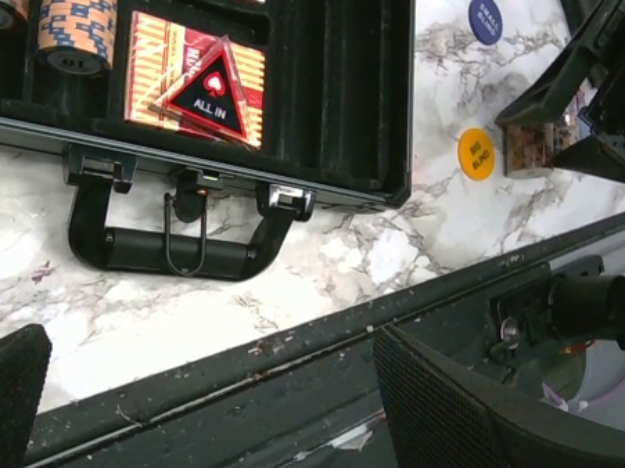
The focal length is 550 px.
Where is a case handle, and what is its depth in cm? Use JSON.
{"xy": [111, 248], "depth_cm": 30.6}
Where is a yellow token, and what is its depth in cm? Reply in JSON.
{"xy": [474, 144], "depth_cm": 50.3}
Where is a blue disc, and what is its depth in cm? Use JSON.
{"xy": [484, 13], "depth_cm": 51.9}
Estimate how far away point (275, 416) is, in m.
0.383
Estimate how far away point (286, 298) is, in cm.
39.0
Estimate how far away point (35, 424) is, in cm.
30.3
